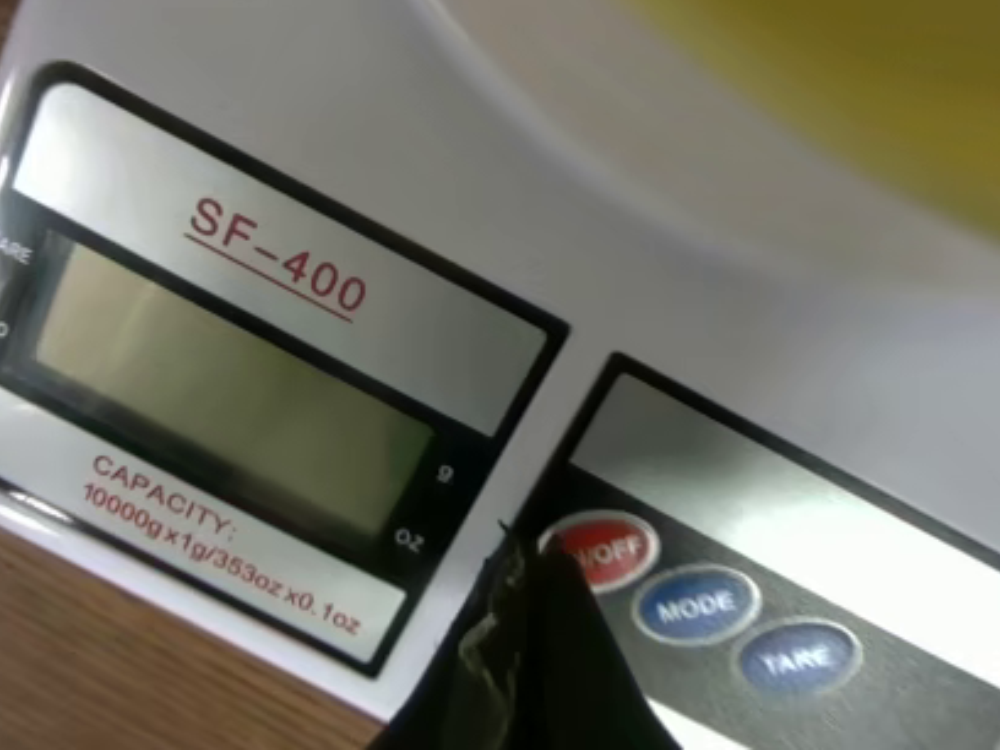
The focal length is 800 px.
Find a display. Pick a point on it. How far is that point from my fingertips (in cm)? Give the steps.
Where the fingertips would meet: at (540, 591), depth ~ 9.5 cm
Display: at (305, 442), depth ~ 9.9 cm
Forward = object depth - fingertip depth = 9.9 - 9.5 = 0.4 cm
Right of the fingertips ~ -2.9 cm
Down from the fingertips ~ -1.7 cm
Total distance = sqrt(forward**2 + right**2 + down**2) = sqrt(0.4**2 + (-2.9)**2 + (-1.7)**2) = 3.4 cm
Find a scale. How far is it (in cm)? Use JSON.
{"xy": [319, 329], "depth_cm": 9.5}
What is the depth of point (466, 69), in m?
0.081
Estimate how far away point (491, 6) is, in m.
0.075
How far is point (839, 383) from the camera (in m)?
0.092
